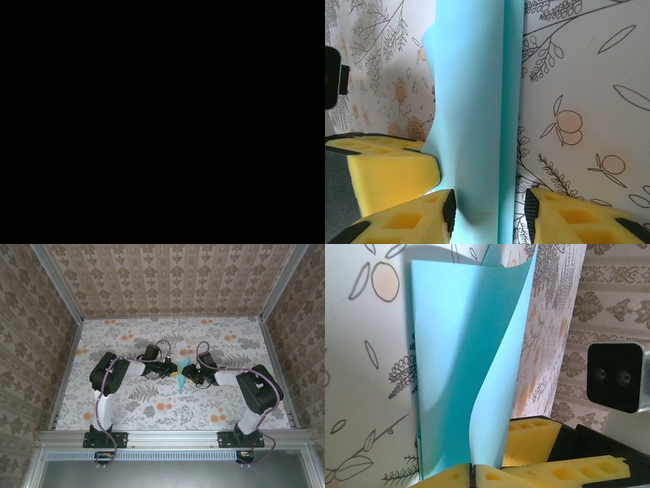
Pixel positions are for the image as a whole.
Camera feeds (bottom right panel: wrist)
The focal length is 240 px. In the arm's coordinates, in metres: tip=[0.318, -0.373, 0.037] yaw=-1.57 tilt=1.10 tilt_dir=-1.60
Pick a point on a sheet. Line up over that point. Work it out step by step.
Sheet: pixel (454, 353)
Spot straight below the gripper: (443, 465)
Error right in the picture ~ 0.014 m
Error up in the picture ~ 0.045 m
Picture right, in the arm's axes = (cos(yaw), sin(yaw)) = (cos(-1.57), sin(-1.57)) = (0.001, -1.000)
Picture up, in the arm's axes = (-sin(yaw), cos(yaw)) = (1.000, 0.001)
Move = error right * picture right + error up * picture up = 0.014 * (0.001, -1.000) + 0.045 * (1.000, 0.001) = (0.045, -0.014) m
Target = tip + move = (0.318, -0.373) + (0.045, -0.014) = (0.363, -0.387) m
Length of the move = sqrt(0.045**2 + (-0.014)**2) = 0.047 m
Already lined up (within 0.02 m)? 0.047 >= 0.02, so no
